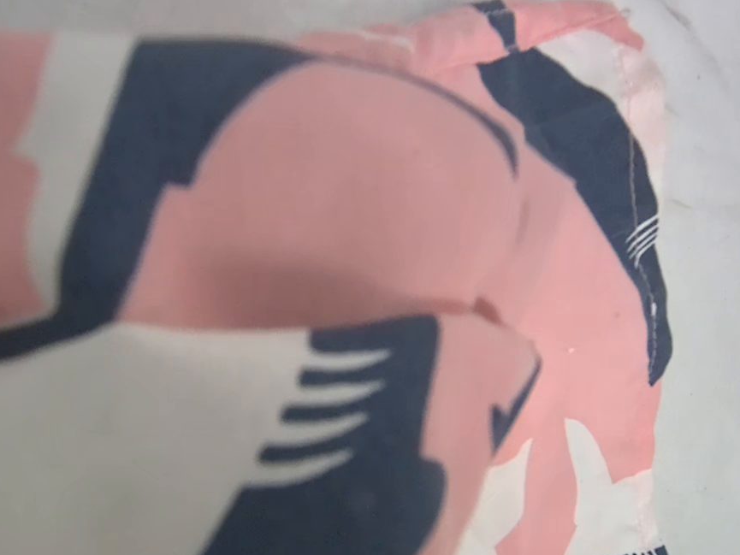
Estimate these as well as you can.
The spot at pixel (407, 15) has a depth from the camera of 14.1 centimeters.
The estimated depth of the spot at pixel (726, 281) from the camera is 38.6 centimeters.
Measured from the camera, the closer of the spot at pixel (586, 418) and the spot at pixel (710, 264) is the spot at pixel (586, 418).
